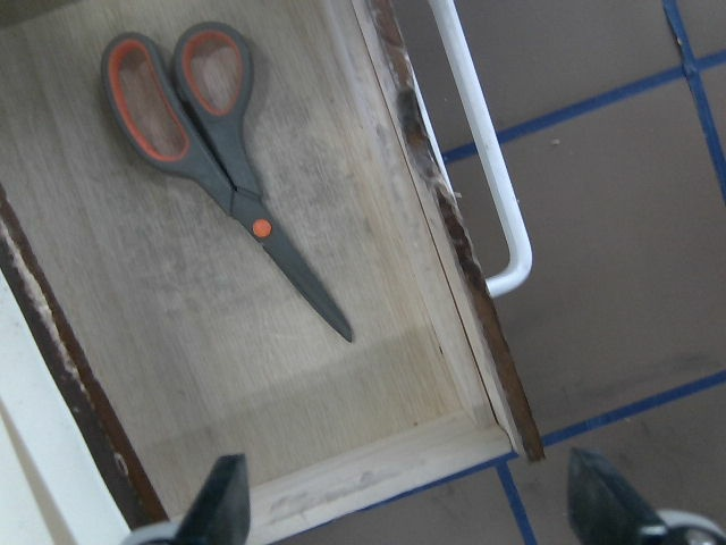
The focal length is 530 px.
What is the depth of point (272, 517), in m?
0.260
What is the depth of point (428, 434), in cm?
28.9
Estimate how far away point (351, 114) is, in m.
0.290
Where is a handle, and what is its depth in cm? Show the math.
Position in the image: (148, 108)
Edges: (132, 146), (186, 117)
Size in pixels = √((186 − 132)² + (146 − 117)²) = 61 px
True size ≈ 3.2 cm
Distance = focal length × true size ÷ size in pixels = 530 × 3.2 ÷ 61 = 27.8 cm
